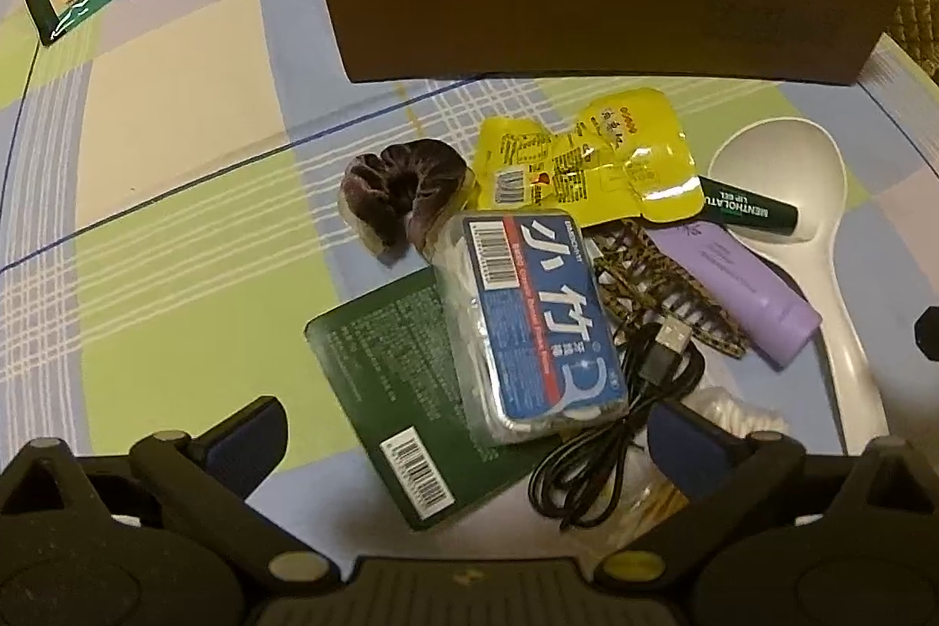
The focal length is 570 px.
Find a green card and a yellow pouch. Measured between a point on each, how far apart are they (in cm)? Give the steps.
Green card: at (383, 349), depth ≈ 21.3 cm
Yellow pouch: at (625, 162), depth ≈ 25.7 cm
Offset across the image ≈ 13.2 cm
Depth offset = 25.7 − 21.3 = 4.4 cm
Straight-line distance = √(offset across the image² + depth offset²) = √(13.2² + 4.4²) = 13.9 cm
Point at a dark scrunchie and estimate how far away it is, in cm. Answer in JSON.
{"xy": [412, 179], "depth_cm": 25.0}
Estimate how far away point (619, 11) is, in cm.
27.9
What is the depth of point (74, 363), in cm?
24.8
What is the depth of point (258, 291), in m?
0.27
